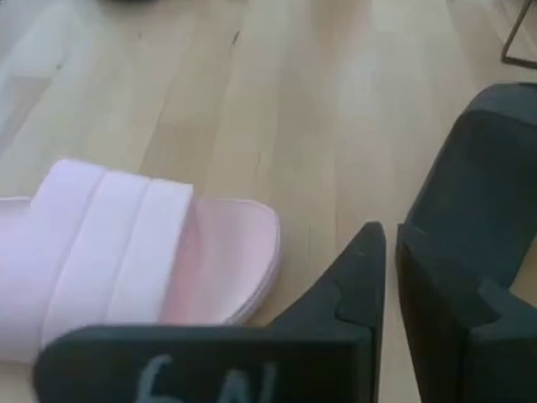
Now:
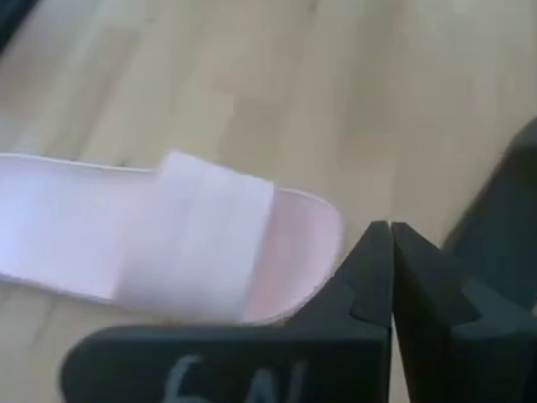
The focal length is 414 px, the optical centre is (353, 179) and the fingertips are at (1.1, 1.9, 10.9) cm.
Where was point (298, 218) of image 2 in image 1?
[230, 223]
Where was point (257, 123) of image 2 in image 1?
[182, 144]
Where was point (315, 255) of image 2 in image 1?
[249, 259]
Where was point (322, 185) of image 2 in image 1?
[260, 192]
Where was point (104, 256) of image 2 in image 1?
out of view
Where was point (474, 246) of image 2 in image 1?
[431, 221]
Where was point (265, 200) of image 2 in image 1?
[180, 201]
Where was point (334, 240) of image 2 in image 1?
[272, 242]
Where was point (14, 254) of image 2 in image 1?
out of view
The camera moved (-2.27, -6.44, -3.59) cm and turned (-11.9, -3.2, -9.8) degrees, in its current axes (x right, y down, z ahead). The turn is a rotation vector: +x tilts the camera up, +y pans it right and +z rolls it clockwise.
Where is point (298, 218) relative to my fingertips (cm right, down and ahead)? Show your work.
Match in image 1: (230, 223)
Lens distortion: small
Without the rotation = (230, 223) rotated by (11.9, 3.2, 9.8) degrees = (256, 118)
Parallax in y = 118 - 218 = -100 px
Pixels from centre = 118 - 179 = -61 px
Depth = (focal length · move down - pixels from centre · move ahead) / parallax = (414 · (-6.44) - (-61) · (-3.59)) / (-100) = (-2666.16 - 218.99) / (-100) = -2885.15 / (-100) = 28.9 cm
Right of the camera = (x - centre x) · depth / focal length = (298 - 353) · 28.9 / 414 = -3.8 cm
Down from the camera = (y - centre y) · depth / focal length = (218 - 179) · 28.9 / 414 = 2.7 cm
From the fingertips = (right, down, depth) - fingertips = (-3.8, 2.7, 28.9) - (1.1, 1.9, 10.9) = (-4.9, 0.8, 18.0) cm
Between the fingers? no
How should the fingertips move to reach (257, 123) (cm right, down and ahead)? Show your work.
Match in image 1: (182, 144)
Lens distortion: small
Without the rotation = (182, 144) rotated by (11.9, 3.2, 9.8) degrees = (217, 29)
Parallax in y = 29 - 123 = -94 px
Pixels from centre = 29 - 179 = -150 px
Depth = (focal length · move down - pixels from centre · move ahead) / parallax = (414 · (-6.44) - (-150) · (-3.59)) / (-94) = (-2666.16 - 538.5) / (-94) = -3204.66 / (-94) = 34.1 cm
Right of the camera = (x - centre x) · depth / focal length = (257 - 353) · 34.1 / 414 = -7.9 cm
Down from the camera = (y - centre y) · depth / focal length = (123 - 179) · 34.1 / 414 = -4.6 cm
From the fingertips = (right, down, depth) - fingertips = (-7.9, -4.6, 34.1) - (1.1, 1.9, 10.9) = (-9.0, -6.5, 23.2) cm
Between the fingers? no
